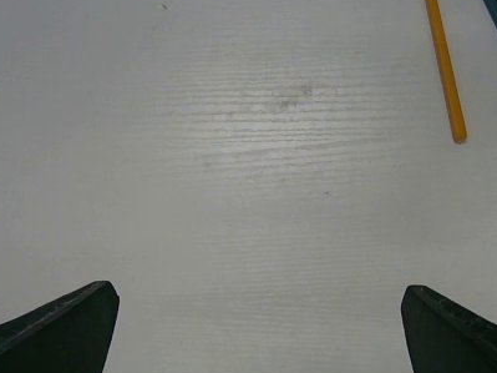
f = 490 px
In terms of horizontal position, is the gripper to the right of the yellow chopstick located at (432, 5)?
[1] Yes
[2] No
Answer:
2
Does a forward translation of 270 millimetres leave the gripper's fingertips short of the point level with the yellow chopstick located at (432, 5)?
[1] No
[2] Yes
Answer:
1
